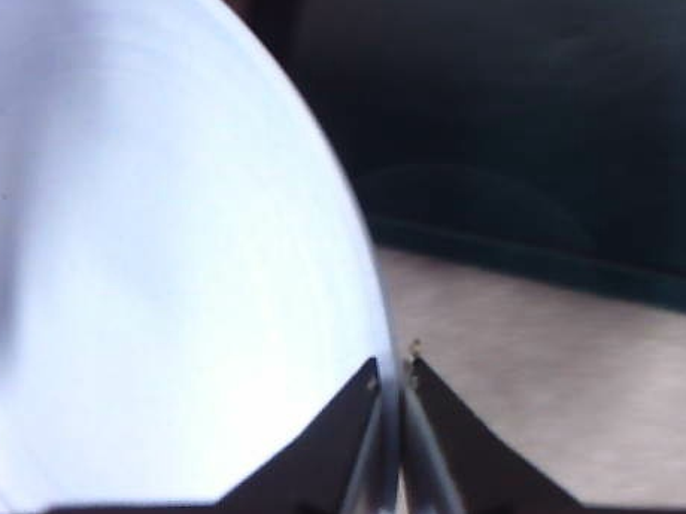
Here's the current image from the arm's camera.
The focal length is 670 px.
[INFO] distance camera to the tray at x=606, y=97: 8 in
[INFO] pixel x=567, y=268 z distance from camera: 8 in
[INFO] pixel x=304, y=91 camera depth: 11 in
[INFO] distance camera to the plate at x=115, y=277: 7 in
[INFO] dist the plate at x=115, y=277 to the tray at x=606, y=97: 6 in
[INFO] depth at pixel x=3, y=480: 8 in
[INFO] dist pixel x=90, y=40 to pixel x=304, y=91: 5 in
